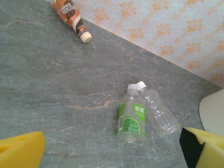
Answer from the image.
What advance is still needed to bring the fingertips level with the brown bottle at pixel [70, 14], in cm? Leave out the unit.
37.0
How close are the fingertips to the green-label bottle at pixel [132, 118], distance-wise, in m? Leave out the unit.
0.231
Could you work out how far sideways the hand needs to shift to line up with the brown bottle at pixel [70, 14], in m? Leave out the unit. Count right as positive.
-0.122
